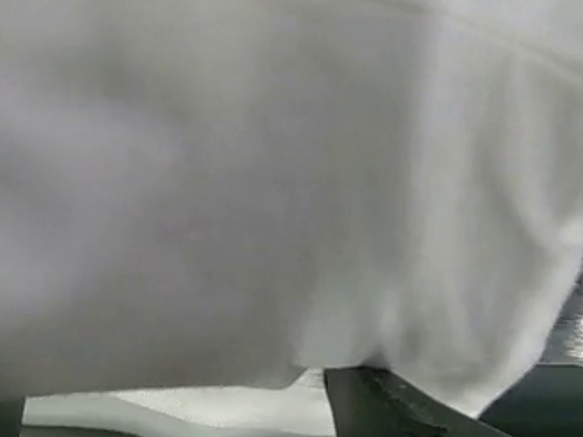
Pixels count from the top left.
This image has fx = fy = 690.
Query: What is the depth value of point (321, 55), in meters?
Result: roughly 0.100m
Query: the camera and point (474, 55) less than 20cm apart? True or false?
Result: true
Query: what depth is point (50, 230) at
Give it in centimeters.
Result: roughly 10.2cm
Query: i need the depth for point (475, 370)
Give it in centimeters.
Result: roughly 13.0cm
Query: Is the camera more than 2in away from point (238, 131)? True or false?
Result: true
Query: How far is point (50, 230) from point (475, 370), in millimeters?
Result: roughly 80mm
